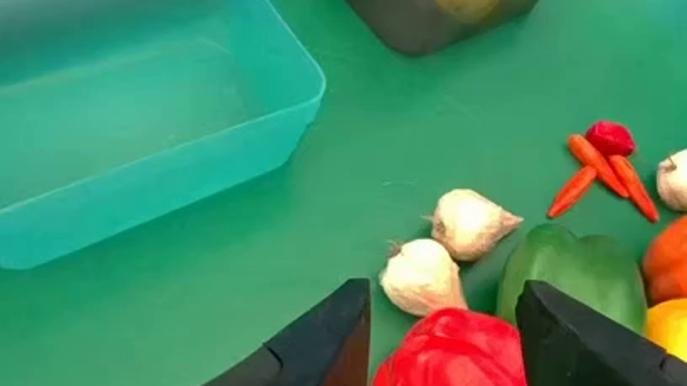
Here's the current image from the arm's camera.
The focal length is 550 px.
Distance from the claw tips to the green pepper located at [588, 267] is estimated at 193 millimetres.
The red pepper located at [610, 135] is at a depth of 403 millimetres.
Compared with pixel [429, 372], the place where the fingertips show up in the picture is higher.
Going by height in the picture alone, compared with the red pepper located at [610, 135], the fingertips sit lower.
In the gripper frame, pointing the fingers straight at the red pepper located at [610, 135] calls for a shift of 158 millimetres right and 27 millimetres down.
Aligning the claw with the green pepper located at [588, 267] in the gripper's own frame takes 94 millimetres right and 65 millimetres down.
